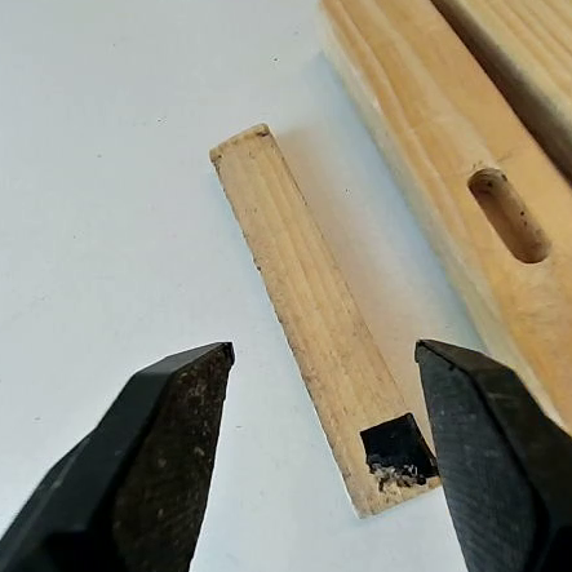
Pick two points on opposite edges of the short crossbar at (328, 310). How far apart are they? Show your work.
Real size ≈ 14.1 cm
Edge pixels: (254, 128), (405, 499)
Size in pixels = √((405 - 254)² + (499 - 128)²) = 401 px
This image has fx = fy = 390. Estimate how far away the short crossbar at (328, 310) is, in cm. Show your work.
Depth = focal length · real size / size in pixels = 390 · 14.1 / 401 = 13.7 cm
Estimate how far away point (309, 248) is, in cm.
13.7
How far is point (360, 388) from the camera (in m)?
0.121
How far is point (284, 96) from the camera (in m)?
0.176
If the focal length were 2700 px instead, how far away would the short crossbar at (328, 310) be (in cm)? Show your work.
Depth = focal length · real size / size in pixels = 2700 · 14.1 / 401 = 94.9 cm
